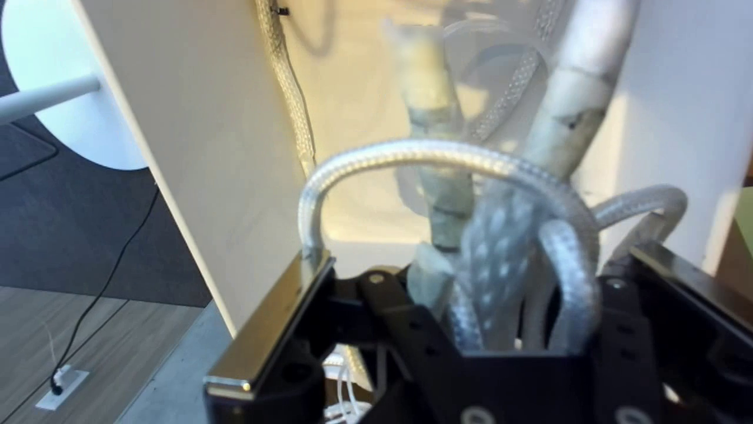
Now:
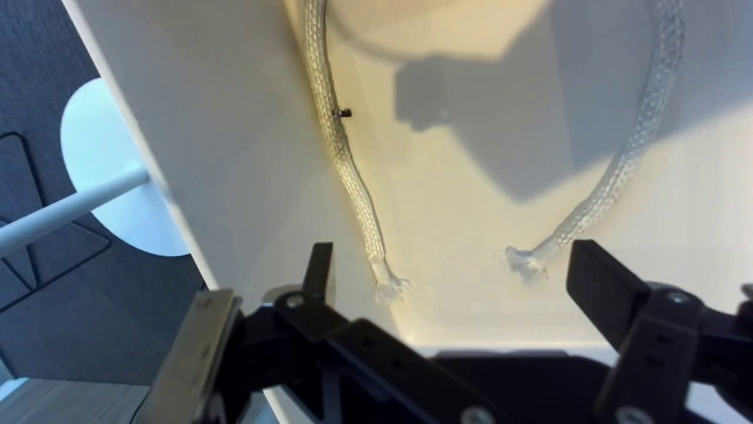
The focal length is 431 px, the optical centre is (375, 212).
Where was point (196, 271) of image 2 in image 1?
[152, 183]
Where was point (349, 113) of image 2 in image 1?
[287, 11]
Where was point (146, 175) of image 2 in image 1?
[96, 83]
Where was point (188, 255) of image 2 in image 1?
[144, 169]
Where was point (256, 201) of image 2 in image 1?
[188, 77]
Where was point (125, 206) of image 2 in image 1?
[74, 114]
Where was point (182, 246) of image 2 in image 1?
[137, 160]
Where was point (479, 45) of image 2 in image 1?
out of view
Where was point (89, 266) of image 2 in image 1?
[35, 173]
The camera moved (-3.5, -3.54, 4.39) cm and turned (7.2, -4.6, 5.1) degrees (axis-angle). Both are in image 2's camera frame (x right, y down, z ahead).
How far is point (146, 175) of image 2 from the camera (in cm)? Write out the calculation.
Same point in image 1: (96, 83)
Lens distortion: small
Corrected for the turn = (96, 83) rotated by (-7.2, 4.6, -5.1) degrees = (142, 166)
Shift in y = 166 - 175 = -9 px, too small to triangulate
Depth by eye ≈ 135.4 cm
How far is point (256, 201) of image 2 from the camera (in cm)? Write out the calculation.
Same point in image 1: (188, 77)
Lens distortion: small
Corrected for the turn = (188, 77) rotated by (-7.2, 4.6, -5.1) degrees = (224, 152)
Shift in y = 152 - 201 = -49 px
Pixels from centre = 152 - 212 = -60 px
Depth = (focal length * move down - pixels from centre * move ahead) / shift = (431 * (-3.54) - (-60) * 4.39) / (-49) = (-1525.74 - (-263.4)) / (-49) = -1262.34 / (-49) = 25.8 cm
